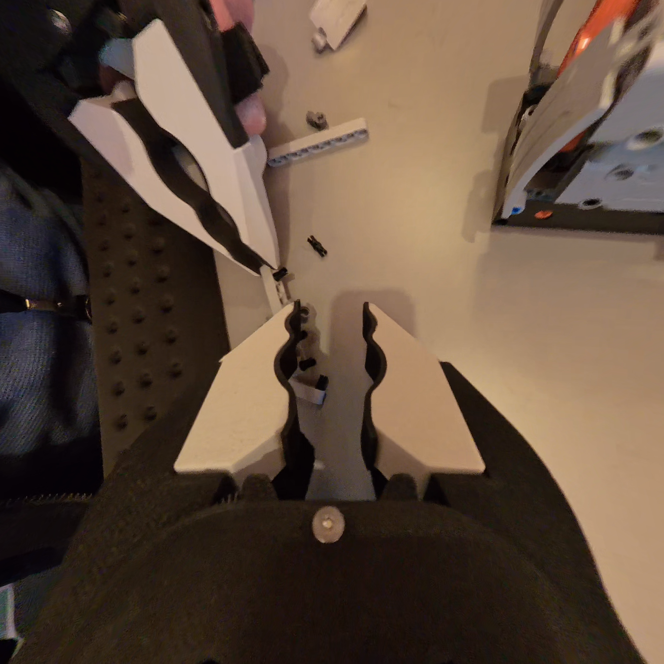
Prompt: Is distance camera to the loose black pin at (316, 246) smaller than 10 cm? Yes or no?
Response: no

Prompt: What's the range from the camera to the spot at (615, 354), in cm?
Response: It's roughly 13.0 cm from the lens.

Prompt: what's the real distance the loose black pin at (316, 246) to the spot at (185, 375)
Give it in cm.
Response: roughly 11.4 cm

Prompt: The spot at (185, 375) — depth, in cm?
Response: 17.1 cm, roughly.

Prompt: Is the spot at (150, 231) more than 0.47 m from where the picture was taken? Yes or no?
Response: no

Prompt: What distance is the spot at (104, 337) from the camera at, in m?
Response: Roughly 0.193 m from the viewpoint.

